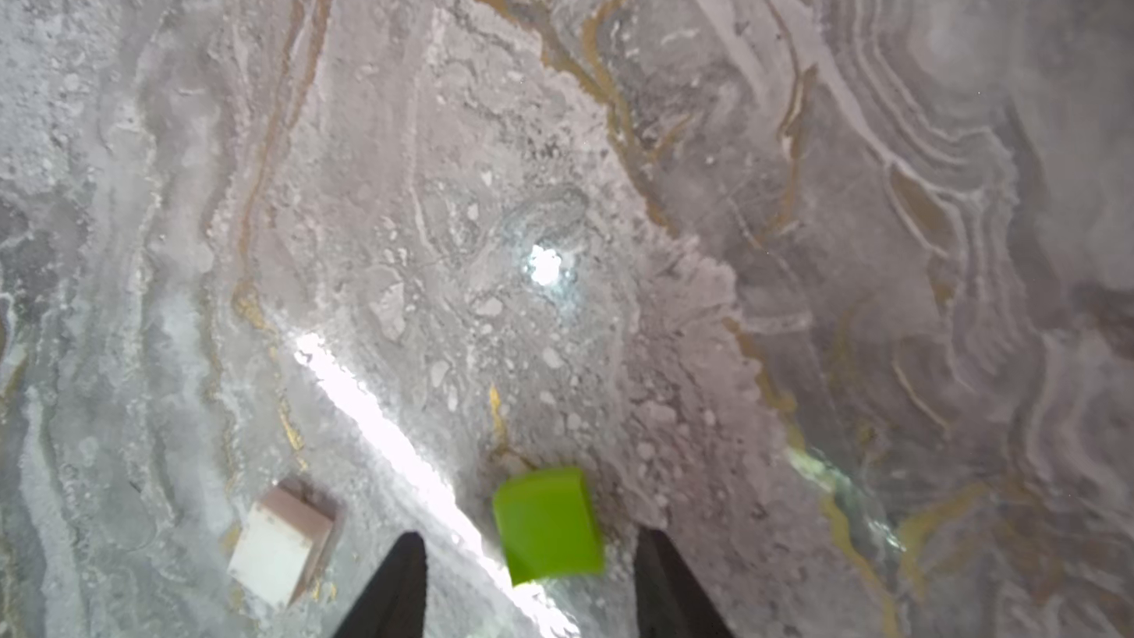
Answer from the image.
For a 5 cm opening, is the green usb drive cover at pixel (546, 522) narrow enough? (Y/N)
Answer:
Y.
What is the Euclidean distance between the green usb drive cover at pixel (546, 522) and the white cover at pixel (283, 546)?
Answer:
5.6 cm.
